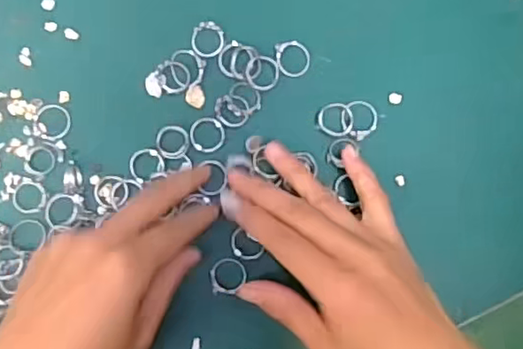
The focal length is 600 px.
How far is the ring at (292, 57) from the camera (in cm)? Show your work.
Opposite edges: (292, 41), (292, 78)
Real size ≈ 2.2 cm
Size in pixels = 78 - 41 = 37 px
Distance from the camera = focal length × real size / size in pixels = 600 × 2.2 / 37 = 35.7 cm
